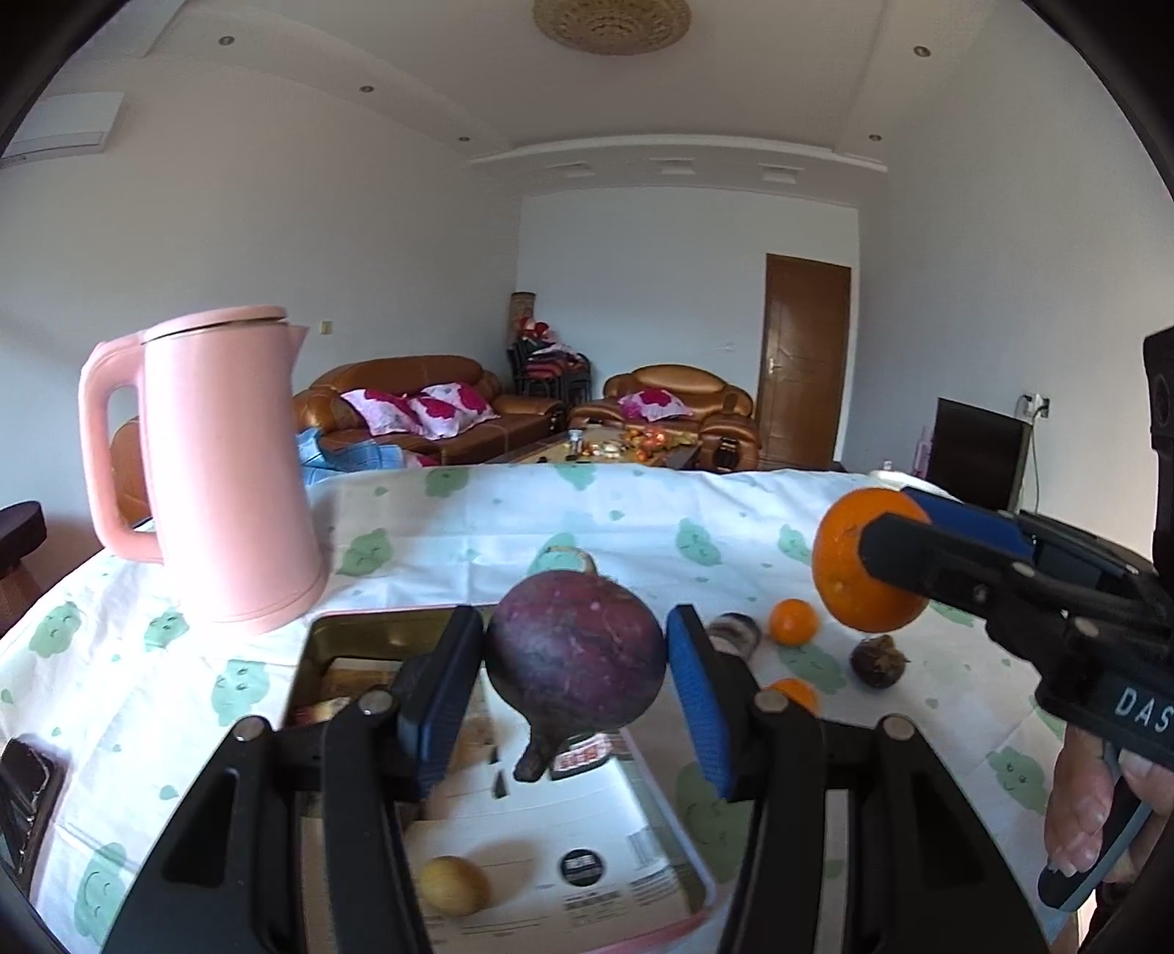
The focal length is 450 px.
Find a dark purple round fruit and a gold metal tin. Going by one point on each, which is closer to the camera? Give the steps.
Dark purple round fruit: at (577, 657), depth: about 10.1 cm
Gold metal tin: at (345, 646), depth: about 23.7 cm
Depths: 10.1 < 23.7
Answer: dark purple round fruit
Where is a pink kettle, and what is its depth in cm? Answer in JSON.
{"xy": [221, 470], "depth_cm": 22.9}
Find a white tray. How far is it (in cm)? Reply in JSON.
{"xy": [558, 859], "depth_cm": 14.3}
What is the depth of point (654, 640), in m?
0.110
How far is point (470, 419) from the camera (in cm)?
294.2
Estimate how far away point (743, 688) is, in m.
0.081
